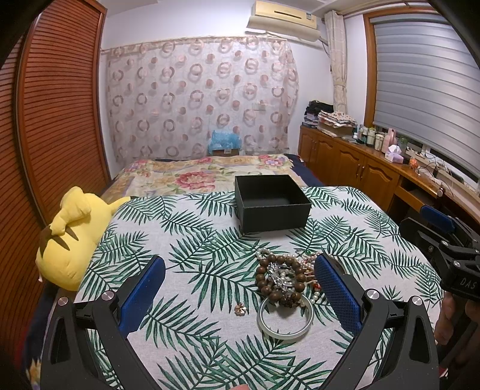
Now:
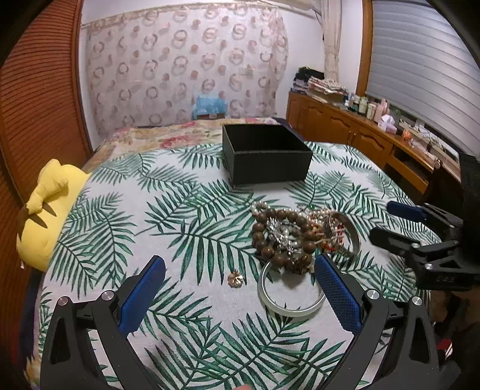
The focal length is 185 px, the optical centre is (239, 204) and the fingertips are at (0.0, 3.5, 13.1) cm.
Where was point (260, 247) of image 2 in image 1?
[260, 286]
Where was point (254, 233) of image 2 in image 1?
[257, 274]
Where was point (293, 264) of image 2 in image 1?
[285, 300]
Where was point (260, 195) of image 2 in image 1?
[265, 242]
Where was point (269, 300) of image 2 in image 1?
[265, 326]
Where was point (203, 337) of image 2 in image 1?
[212, 351]
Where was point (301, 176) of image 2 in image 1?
[302, 224]
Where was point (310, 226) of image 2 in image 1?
[304, 269]
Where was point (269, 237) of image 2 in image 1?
[268, 278]
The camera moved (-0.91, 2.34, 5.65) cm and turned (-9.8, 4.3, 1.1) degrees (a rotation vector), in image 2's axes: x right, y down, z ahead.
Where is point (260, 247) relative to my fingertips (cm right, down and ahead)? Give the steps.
In image 1: (260, 286)
Lens distortion: too large to triangulate
Depth by eye ~ 19.3 cm
Right of the camera = (x - centre x) * depth / focal length = (260 - 239) * 19.3 / 185 = 2.2 cm
Down from the camera = (y - centre y) * depth / focal length = (247 - 204) * 19.3 / 185 = 4.5 cm
From the fingertips = (right, down, depth) - fingertips = (2.2, 4.5, 19.3) - (0.0, 3.5, 13.1) = (2.2, 1.0, 6.2) cm
Between the fingers? no
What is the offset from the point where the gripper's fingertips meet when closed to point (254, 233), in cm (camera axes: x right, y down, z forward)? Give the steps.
In image 1: (257, 274)
Lens distortion: too large to triangulate
Depth by eye ~ 20.8 cm
Right of the camera = (x - centre x) * depth / focal length = (254 - 239) * 20.8 / 185 = 1.7 cm
Down from the camera = (y - centre y) * depth / focal length = (233 - 204) * 20.8 / 185 = 3.3 cm
From the fingertips = (right, down, depth) - fingertips = (1.7, 3.3, 20.8) - (0.0, 3.5, 13.1) = (1.7, -0.2, 7.7) cm
Between the fingers? no
